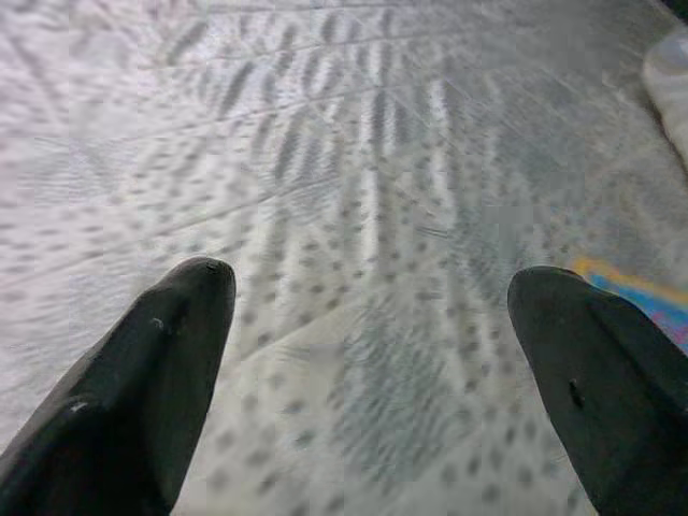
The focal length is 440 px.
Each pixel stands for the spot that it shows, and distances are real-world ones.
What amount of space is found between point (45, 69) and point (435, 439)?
1.337 ft

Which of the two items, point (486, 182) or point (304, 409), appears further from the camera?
point (486, 182)

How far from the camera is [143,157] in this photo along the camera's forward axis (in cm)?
31.2

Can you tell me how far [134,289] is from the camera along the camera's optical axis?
9.55 inches

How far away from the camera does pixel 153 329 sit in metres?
0.066

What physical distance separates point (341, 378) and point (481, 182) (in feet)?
0.755

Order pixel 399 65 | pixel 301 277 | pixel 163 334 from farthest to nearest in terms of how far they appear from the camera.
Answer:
pixel 399 65
pixel 301 277
pixel 163 334

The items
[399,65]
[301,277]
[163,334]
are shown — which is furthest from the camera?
[399,65]

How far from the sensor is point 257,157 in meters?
0.337

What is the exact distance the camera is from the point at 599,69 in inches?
25.26

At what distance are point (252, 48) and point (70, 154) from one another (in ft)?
0.747

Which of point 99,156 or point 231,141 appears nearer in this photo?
point 99,156

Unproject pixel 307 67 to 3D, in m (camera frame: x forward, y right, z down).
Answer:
(0.448, -0.039, -0.197)

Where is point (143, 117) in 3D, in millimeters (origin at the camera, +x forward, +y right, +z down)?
(341, -158, -110)

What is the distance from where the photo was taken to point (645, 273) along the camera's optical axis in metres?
0.357

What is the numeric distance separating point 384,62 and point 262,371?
0.394 m

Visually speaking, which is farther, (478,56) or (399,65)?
(478,56)

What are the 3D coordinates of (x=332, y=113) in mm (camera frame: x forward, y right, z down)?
(399, -12, -133)

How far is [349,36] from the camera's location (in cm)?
52.0

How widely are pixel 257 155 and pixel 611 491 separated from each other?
1.030 feet

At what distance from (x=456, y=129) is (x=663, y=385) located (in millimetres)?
402

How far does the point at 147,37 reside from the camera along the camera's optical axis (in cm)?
42.3

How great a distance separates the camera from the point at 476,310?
283 millimetres
